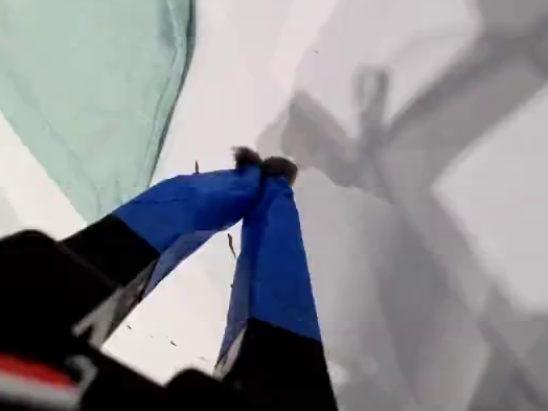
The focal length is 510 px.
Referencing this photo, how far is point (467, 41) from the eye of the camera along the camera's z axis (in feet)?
0.429

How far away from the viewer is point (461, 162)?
0.459 feet

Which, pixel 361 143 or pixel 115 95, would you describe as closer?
pixel 361 143

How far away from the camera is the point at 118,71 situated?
20.8cm

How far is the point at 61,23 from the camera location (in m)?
0.219

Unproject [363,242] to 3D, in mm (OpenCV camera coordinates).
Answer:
(28, 12, 163)

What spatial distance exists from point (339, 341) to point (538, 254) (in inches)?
2.90

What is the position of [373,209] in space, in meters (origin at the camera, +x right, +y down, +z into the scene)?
(0.030, 0.001, 0.157)

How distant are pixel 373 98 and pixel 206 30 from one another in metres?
0.066

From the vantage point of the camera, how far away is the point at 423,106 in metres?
0.142

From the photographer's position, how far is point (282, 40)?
0.158 m

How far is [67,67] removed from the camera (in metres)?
0.228

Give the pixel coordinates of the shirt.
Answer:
[77, 74]

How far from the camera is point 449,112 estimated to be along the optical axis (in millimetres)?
139

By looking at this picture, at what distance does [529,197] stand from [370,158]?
1.68 inches

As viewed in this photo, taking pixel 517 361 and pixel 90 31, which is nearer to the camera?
pixel 517 361

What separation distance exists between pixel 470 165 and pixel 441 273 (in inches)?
1.33
